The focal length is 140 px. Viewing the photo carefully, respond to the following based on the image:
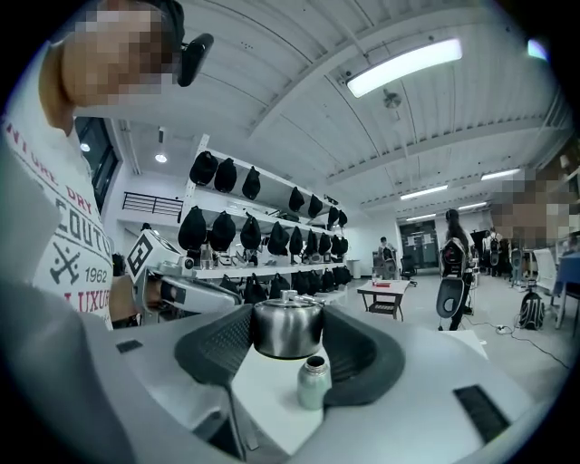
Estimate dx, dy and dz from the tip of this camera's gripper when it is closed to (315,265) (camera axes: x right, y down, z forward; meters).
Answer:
(0.282, 0.245, 1.342)

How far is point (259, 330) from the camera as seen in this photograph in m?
0.085

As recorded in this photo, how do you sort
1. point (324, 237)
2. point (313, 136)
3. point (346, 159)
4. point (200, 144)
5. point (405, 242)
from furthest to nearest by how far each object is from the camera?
point (405, 242), point (346, 159), point (313, 136), point (324, 237), point (200, 144)

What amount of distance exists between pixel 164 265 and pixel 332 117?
2226mm

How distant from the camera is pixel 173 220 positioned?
170.93 inches

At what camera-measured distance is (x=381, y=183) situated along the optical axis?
2994mm

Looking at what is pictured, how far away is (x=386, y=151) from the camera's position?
194.4 cm

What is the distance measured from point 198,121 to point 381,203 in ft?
15.789

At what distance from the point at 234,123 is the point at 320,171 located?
1.862 meters

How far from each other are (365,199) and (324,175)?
1984 mm

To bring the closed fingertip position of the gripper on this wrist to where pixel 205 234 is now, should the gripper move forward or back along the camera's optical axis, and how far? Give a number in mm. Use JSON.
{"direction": "forward", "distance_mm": 598}

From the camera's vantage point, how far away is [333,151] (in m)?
2.113

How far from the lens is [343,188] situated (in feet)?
10.995

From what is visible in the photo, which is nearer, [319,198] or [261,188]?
[261,188]

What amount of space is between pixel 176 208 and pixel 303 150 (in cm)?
507.8

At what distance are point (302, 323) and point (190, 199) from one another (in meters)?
0.922

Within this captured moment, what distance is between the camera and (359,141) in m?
1.834

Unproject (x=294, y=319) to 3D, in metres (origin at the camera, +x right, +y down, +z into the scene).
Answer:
(0.002, 0.053, 0.080)

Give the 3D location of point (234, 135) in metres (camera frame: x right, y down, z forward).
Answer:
(-0.841, -1.533, 1.700)

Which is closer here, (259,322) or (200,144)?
(259,322)

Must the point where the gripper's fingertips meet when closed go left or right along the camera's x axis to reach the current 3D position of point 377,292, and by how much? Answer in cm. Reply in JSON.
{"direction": "right", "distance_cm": 110.9}

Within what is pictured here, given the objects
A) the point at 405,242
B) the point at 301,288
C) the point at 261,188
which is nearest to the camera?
the point at 301,288

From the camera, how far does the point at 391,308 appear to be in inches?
59.92

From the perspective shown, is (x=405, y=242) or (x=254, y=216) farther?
(x=405, y=242)

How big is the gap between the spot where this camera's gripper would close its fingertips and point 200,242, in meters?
0.792

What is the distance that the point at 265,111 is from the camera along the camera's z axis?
1.301 meters

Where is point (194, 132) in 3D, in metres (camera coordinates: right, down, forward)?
(-1.425, -1.559, 1.498)
